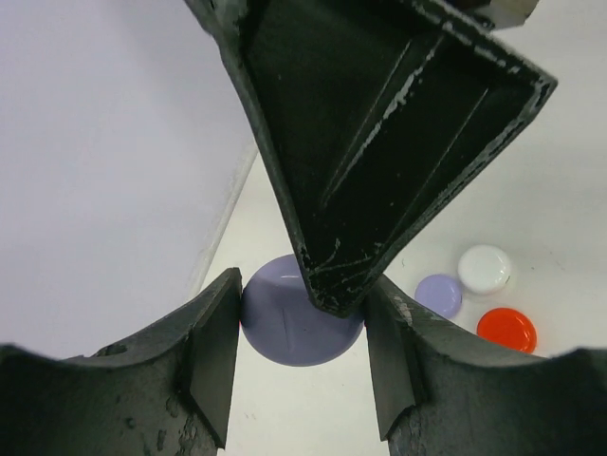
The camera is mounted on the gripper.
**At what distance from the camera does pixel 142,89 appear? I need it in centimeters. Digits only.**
58.4

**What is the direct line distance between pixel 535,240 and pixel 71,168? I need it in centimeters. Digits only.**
60.4

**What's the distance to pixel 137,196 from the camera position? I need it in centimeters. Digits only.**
60.6

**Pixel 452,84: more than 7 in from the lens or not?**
No.

